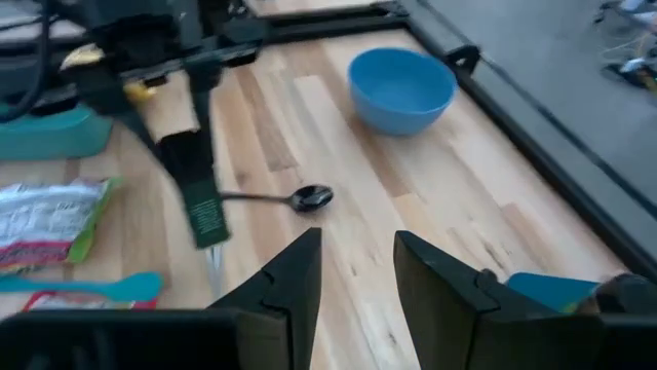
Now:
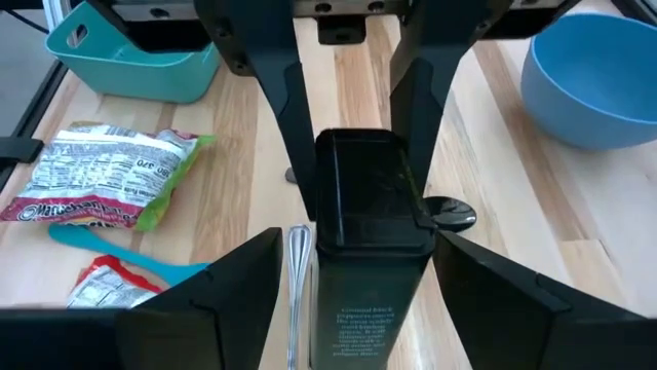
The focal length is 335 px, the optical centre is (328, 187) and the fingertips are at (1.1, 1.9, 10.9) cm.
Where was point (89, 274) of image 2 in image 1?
[31, 306]
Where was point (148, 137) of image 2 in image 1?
[62, 186]
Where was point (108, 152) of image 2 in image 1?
[27, 204]
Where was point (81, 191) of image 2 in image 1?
[8, 240]
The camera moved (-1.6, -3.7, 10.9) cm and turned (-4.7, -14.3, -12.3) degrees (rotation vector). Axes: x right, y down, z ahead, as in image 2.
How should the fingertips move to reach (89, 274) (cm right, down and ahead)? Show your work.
Match in image 1: (31, 306)
Lens distortion: small
Without the rotation = (31, 306) rotated by (4.7, 14.3, 12.3) degrees = (147, 214)
Parallax in y = 214 - 274 = -60 px
Pixels from centre = 214 - 187 = 27 px
Depth = (focal length × move down - pixels from centre × move ahead) / parallax = (335 × (-3.7) - 27 × 10.9) / (-60) = (-1239.5 - 294.3) / (-60) = -1533.8 / (-60) = 25.6 cm
Right of the camera ≈ -18.5 cm
Down from the camera ≈ 6.7 cm
From the fingertips = (right, down, depth) - fingertips = (-18.5, 6.7, 25.6) - (1.1, 1.9, 10.9) = (-19.6, 4.8, 14.7) cm
Is that point where the fingertips would close? no
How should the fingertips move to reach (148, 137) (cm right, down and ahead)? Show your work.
Match in image 1: (62, 186)
Lens distortion: small
Without the rotation = (62, 186) rotated by (4.7, 14.3, 12.3) degrees = (184, 120)
Parallax in x = 184 - 148 = 36 px
Pixels from centre = 184 - 328 = -144 px
Depth = (focal length × move right - pixels from centre × move ahead) / parallax = (335 × (-1.6) - (-144) × 10.9) / 36 = (-536 - (-1569.6)) / 36 = 1033.6 / 36 = 28.7 cm
Right of the camera = (x - centre x) × depth / focal length = (148 - 328) × 28.7 / 335 = -15.4 cm
Down from the camera = (y - centre y) × depth / focal length = (137 - 187) × 28.7 / 335 = -4.3 cm
From the fingertips = (right, down, depth) - fingertips = (-15.4, -4.3, 28.7) - (1.1, 1.9, 10.9) = (-16.5, -6.2, 17.8) cm
Is that point where the fingertips would close? no
